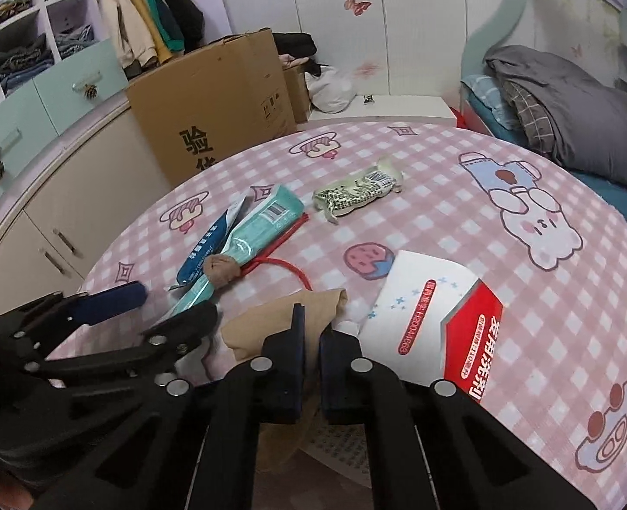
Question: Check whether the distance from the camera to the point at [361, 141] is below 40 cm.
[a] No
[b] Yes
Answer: b

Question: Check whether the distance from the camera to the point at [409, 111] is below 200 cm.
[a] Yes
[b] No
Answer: a

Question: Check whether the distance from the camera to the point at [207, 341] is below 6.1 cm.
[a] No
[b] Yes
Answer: a

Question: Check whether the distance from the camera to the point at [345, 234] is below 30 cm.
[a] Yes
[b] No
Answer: a

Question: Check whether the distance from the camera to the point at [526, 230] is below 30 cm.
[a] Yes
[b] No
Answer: a

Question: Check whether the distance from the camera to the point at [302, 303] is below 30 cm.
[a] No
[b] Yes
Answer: b

